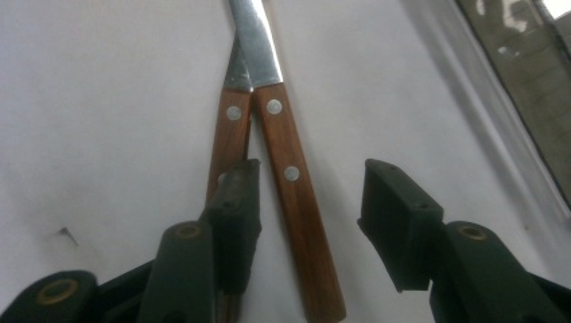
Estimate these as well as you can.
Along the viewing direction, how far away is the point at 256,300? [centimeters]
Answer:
12.5
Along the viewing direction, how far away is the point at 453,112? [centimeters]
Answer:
13.7
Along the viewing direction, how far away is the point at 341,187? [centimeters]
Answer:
13.1
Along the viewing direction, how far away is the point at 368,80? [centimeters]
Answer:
13.5
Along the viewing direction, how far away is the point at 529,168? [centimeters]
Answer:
13.8
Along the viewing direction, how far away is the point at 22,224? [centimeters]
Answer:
11.9
